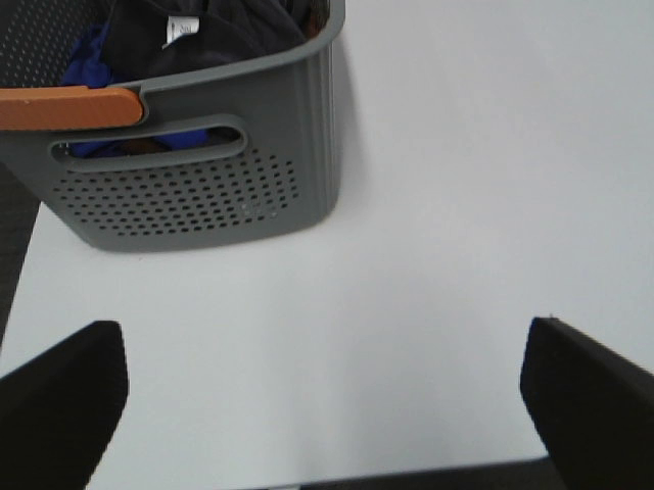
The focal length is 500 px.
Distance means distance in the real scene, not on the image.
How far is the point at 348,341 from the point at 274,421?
0.253ft

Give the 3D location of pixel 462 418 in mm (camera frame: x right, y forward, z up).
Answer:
(93, 344, -132)

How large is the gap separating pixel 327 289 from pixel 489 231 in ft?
0.479

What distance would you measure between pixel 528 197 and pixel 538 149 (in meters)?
0.060

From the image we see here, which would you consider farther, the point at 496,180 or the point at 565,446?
the point at 496,180

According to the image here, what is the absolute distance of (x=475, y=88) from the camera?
1.737 feet

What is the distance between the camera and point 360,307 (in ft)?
1.294

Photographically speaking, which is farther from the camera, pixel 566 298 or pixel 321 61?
pixel 566 298

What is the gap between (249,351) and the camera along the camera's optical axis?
0.381m

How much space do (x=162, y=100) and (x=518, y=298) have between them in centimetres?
29.1

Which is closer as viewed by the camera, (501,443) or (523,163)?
(501,443)

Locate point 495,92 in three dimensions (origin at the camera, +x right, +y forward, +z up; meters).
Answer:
(0.175, 0.523, 0.135)

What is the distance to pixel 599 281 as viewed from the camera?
393 mm

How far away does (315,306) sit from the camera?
1.305 feet

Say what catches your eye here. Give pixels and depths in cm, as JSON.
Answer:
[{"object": "grey perforated basket", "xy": [194, 199], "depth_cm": 37.2}, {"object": "orange handle", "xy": [66, 107], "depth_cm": 27.3}, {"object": "blue cloth", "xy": [88, 56], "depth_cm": 49.7}, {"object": "dark charcoal towel", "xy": [231, 31], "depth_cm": 42.1}]

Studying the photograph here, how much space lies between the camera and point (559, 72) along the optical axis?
0.533 meters

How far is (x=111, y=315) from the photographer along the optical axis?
0.407 meters

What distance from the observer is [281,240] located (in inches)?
17.16
